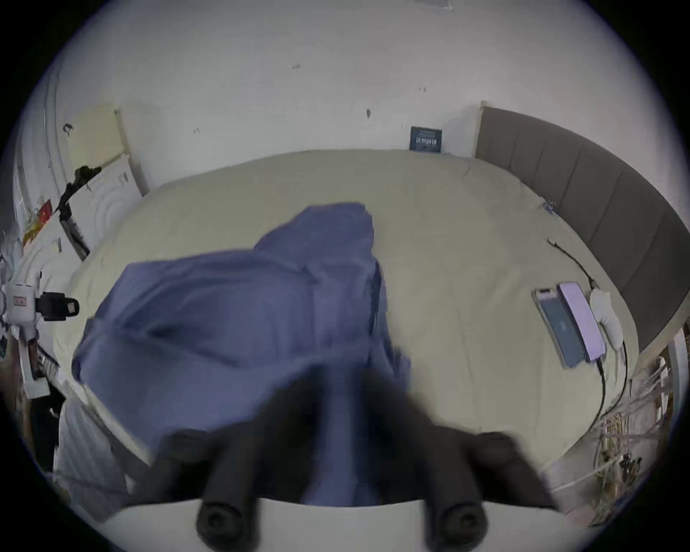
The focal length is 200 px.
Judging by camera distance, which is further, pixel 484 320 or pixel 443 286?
pixel 443 286

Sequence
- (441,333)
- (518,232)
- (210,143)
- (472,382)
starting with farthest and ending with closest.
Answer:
(210,143) → (518,232) → (441,333) → (472,382)

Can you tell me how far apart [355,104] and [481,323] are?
1.062 meters

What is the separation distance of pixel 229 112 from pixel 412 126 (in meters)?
0.975

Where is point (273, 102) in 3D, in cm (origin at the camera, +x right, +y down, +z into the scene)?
(-36.1, -87.9, 74.0)

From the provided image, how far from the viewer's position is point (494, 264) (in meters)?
0.286

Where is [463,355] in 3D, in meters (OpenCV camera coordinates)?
(0.137, 0.092, 0.199)

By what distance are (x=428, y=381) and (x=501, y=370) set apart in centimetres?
9.9

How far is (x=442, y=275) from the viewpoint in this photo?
279mm

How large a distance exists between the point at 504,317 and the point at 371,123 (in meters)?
1.036

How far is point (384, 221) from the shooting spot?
37.3cm

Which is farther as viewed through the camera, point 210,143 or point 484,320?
point 210,143

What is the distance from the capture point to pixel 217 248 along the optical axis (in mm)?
342

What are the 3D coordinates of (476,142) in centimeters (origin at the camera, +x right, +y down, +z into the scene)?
(69.7, -71.3, 78.0)

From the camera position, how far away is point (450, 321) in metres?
0.230

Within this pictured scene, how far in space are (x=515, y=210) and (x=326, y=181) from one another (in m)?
0.522

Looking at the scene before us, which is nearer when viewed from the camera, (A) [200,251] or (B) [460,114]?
(A) [200,251]

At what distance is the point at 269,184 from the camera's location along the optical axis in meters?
0.552

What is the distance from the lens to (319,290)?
0.217 metres

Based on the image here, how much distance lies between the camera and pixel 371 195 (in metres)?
0.447

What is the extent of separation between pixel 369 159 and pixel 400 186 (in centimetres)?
29.6

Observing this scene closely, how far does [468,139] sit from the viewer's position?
82.7 cm

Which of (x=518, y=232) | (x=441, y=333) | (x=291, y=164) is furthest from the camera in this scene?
(x=291, y=164)
